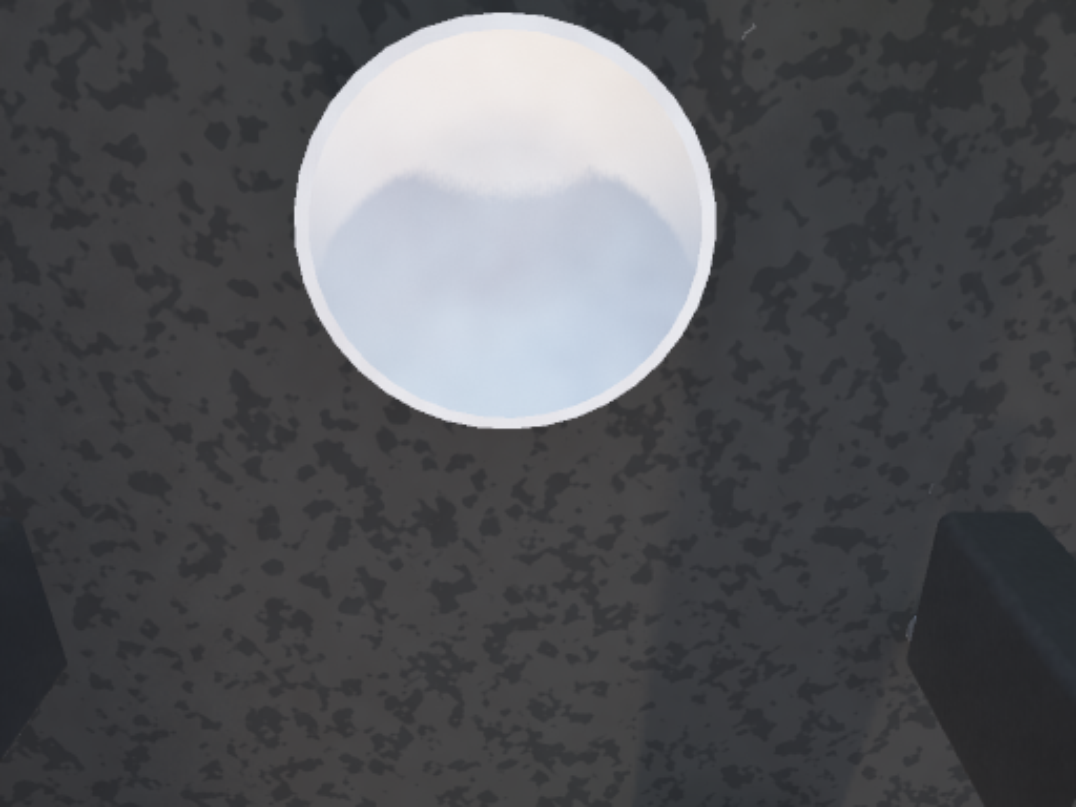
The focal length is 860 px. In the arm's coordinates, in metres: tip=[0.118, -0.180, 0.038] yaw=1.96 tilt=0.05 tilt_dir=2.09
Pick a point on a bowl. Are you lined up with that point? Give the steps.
Bowl: at (505, 221)
Where the gripper would land: (491, 244)
Offset right in the image ≈ 0.004 m
Offset up in the image ≈ 0.006 m
Image right, in the arm's axes = (cos(yaw), sin(yaw)) = (cos(1.96), sin(1.96)) = (-0.379, 0.925)
Image up, in the arm's axes = (-sin(yaw), cos(yaw)) = (-0.925, -0.379)
Move = offset right * image right + offset up * image up = 0.004 * (-0.379, 0.925) + 0.006 * (-0.925, -0.379) = (-0.007, 0.001) m
Target = tip + move = (0.118, -0.180) + (-0.007, 0.001) = (0.111, -0.179) m
Length of the move = sqrt((-0.007)^2 + 0.001^2) = 0.007 m
Lined up (within 0.02 m)? 0.007 < 0.02, so yes
